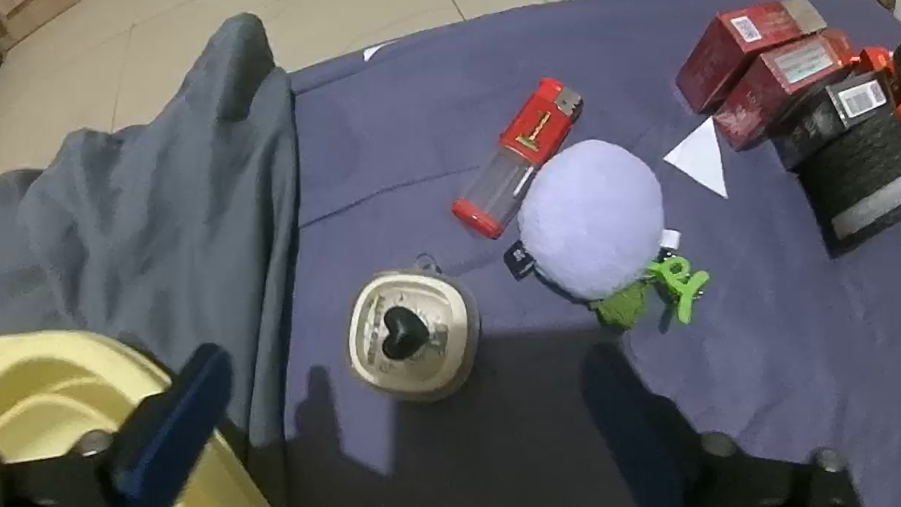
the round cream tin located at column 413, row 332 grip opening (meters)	0.044
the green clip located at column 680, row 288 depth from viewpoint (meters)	0.144
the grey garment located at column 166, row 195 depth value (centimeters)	18.6
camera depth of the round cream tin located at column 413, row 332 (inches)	5.7
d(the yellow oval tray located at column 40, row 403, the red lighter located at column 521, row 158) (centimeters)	24.1
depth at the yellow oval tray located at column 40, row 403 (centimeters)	14.3
